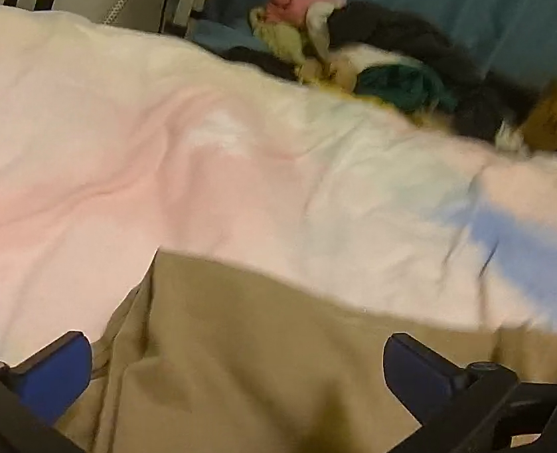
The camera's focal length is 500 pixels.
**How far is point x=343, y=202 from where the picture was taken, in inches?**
roughly 16.5 in

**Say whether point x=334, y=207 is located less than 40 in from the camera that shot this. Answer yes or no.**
yes

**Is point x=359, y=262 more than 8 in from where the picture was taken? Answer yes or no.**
yes

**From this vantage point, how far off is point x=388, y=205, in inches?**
roughly 17.7 in

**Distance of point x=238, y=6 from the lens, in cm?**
roughly 146.5 cm

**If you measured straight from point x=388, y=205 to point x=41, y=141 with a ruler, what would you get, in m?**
roughly 0.304 m

